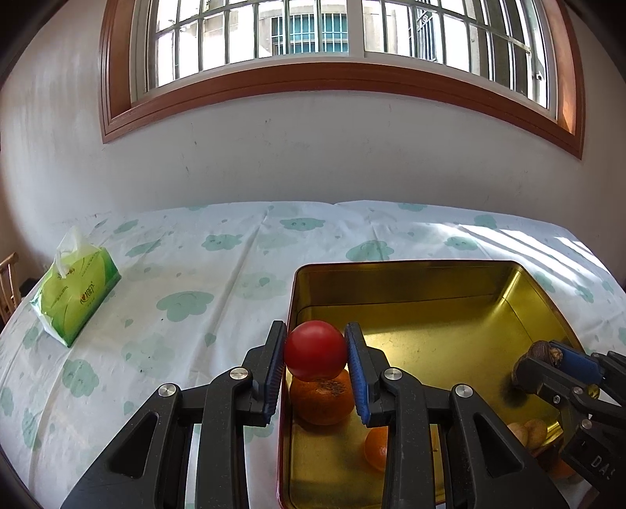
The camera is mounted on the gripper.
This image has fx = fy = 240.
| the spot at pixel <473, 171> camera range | 46.8cm |
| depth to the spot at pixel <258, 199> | 56.7cm |
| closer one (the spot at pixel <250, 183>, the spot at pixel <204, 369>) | the spot at pixel <204, 369> |
